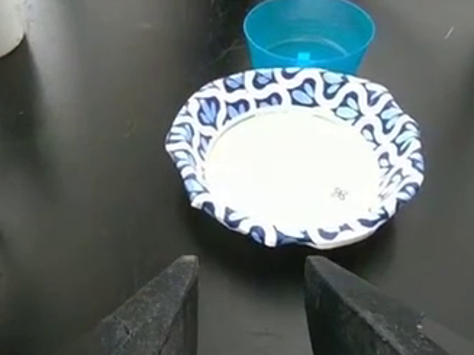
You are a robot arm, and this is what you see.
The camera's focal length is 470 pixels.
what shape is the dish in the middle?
it's roughly round with a wavy, scalloped edge.

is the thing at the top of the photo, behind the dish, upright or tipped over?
upright

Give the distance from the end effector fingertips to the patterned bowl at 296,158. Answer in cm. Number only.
26.9

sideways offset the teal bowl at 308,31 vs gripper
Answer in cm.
right: 8.8

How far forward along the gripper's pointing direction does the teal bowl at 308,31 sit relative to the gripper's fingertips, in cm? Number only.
40.9

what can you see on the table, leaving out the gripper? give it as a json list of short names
["blue and white patterned paper bowl", "teal cup", "white object cut off at the top left"]

